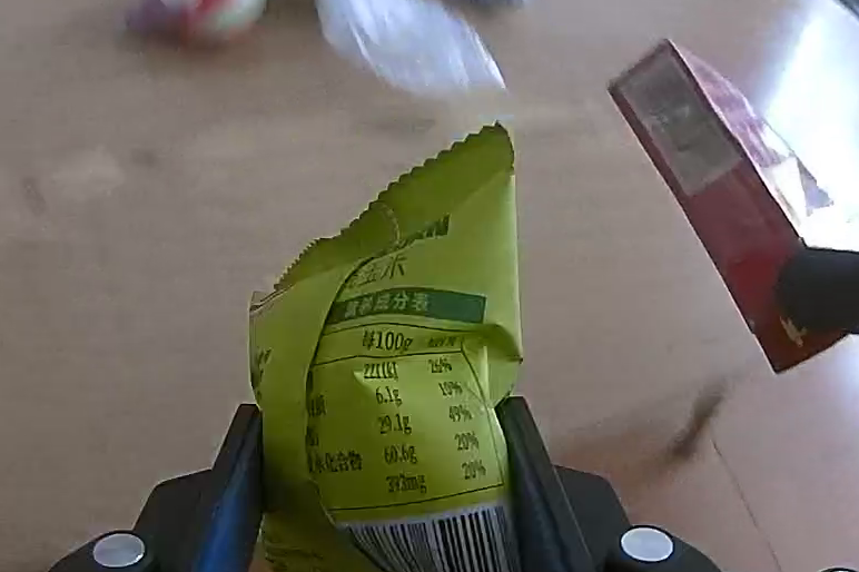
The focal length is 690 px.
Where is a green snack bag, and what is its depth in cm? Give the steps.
Pixel: (386, 337)
Edge pixels: (257, 398), (512, 388)
Apparent size = √((512 − 257)² + (398 − 388)²) = 255 px
Physical size ≈ 4.1 cm
Distance from the camera = focal length × physical size ÷ apparent size = 690 × 4.1 ÷ 255 = 11.1 cm
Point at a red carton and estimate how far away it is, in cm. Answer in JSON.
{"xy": [751, 203], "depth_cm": 14.8}
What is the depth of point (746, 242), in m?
0.148
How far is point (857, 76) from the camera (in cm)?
45.8
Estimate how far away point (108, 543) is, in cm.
7.7
